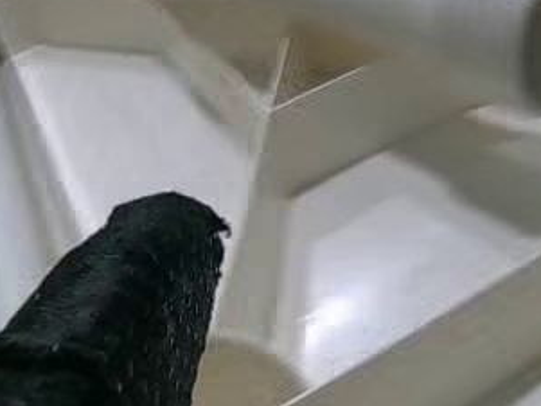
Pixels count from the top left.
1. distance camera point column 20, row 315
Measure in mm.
75mm
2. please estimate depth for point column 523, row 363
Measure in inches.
6in
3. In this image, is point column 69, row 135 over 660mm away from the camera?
Nope
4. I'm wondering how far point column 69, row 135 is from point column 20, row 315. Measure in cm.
25cm
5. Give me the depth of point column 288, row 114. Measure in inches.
9in
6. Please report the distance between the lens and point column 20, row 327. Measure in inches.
3in
